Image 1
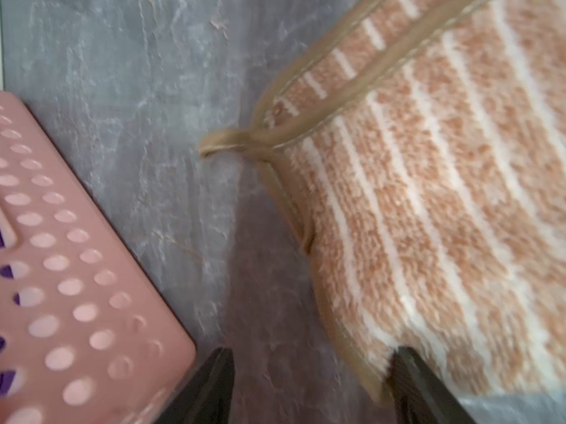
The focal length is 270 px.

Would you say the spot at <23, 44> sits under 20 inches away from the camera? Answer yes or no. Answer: Yes
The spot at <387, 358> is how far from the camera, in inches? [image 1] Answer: 3.6 inches
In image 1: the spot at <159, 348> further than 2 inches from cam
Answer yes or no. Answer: Yes
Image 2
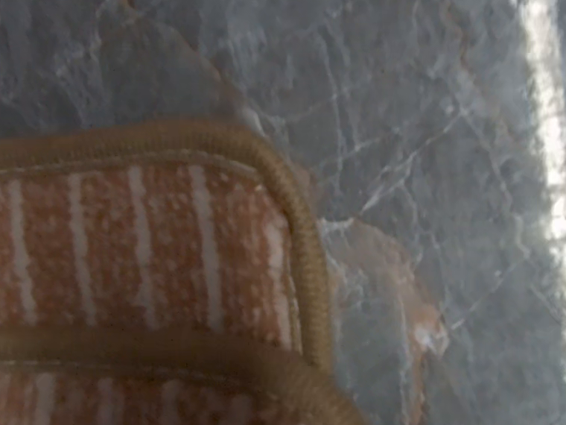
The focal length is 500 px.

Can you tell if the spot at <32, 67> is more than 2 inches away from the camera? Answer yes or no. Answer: Yes
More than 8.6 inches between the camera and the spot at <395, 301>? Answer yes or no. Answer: No
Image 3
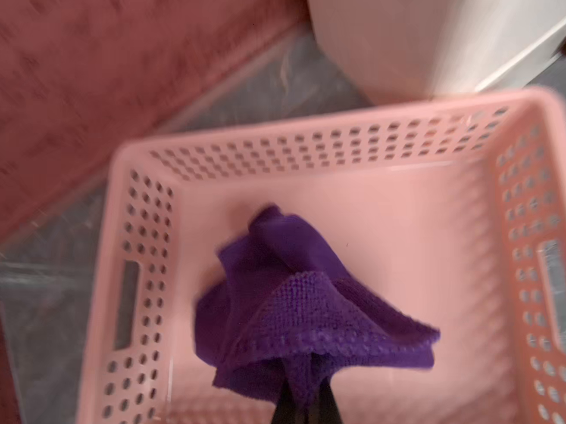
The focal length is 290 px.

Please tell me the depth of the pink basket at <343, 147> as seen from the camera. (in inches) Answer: 9.7 inches
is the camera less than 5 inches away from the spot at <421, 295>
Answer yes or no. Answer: No
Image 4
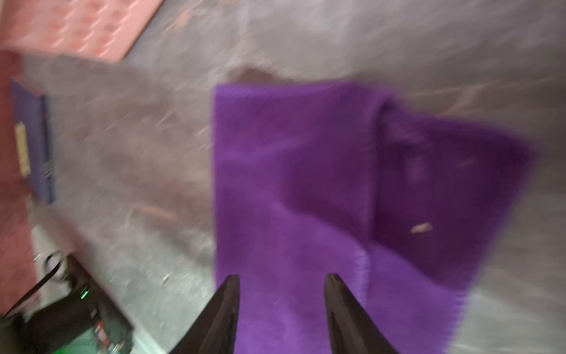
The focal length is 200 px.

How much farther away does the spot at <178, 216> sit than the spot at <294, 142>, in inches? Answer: 2.8 inches
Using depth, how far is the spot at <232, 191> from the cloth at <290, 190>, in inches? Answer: 2.1 inches
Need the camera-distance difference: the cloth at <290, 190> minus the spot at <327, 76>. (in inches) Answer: 0.9 inches
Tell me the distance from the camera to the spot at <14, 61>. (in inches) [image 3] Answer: 10.7 inches
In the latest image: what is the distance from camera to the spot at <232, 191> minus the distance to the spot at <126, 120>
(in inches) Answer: -2.3 inches
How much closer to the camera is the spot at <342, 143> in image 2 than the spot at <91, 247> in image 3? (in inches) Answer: 10.4 inches
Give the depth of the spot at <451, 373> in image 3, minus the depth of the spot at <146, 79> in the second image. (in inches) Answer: 4.9 inches
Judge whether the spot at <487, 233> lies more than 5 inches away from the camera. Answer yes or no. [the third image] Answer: Yes
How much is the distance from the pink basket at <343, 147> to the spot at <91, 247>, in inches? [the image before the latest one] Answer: 12.1 inches
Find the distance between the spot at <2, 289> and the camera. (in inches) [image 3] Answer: 14.9 inches
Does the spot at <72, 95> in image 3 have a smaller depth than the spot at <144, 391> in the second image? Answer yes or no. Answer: No
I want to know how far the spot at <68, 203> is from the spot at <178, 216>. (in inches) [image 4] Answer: 11.6 inches
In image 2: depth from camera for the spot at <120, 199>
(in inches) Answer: 3.7 inches
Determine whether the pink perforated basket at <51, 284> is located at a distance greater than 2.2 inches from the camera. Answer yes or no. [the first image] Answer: Yes
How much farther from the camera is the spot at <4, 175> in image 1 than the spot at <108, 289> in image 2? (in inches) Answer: 2.7 inches
